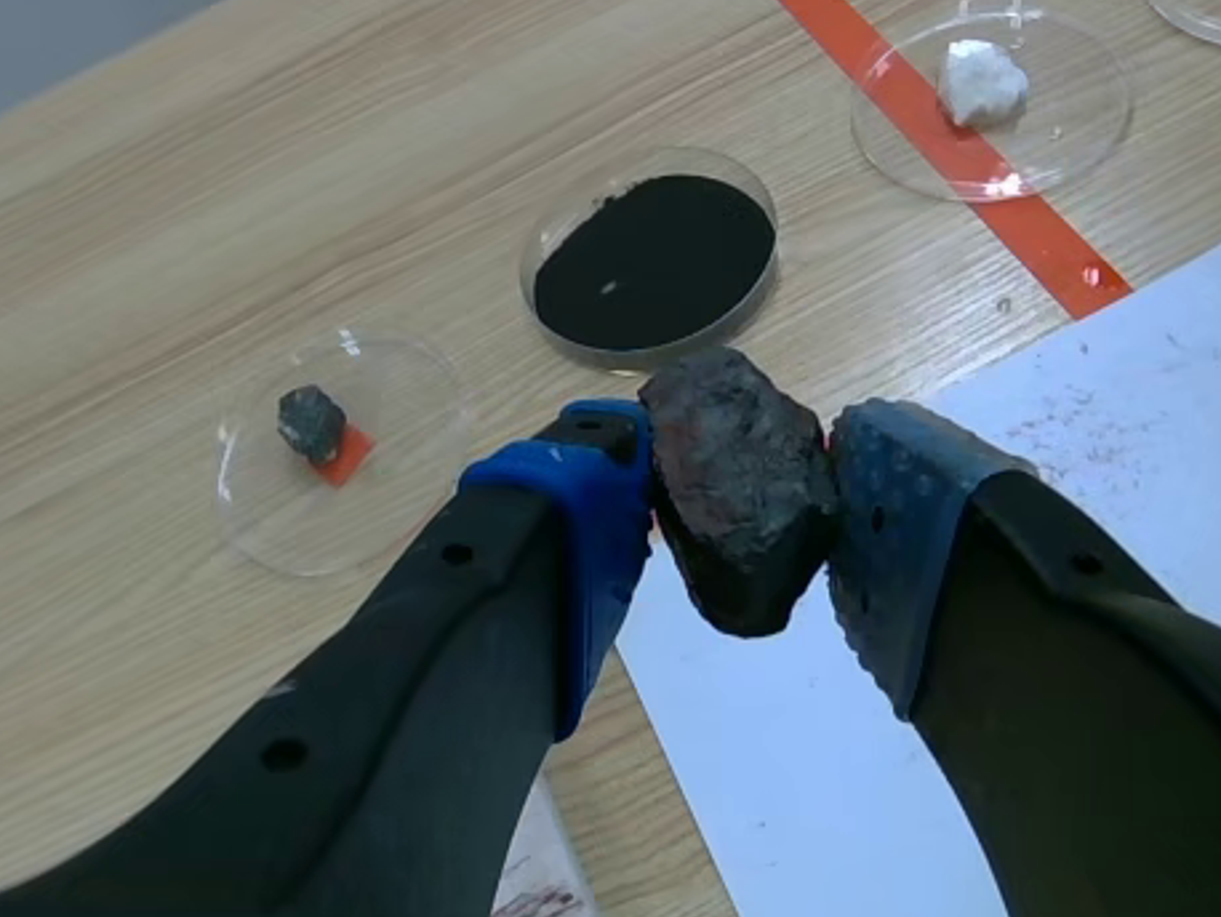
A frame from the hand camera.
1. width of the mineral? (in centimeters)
~2.1 cm
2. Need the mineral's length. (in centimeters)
~3.4 cm
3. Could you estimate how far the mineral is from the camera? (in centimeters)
~11.4 cm
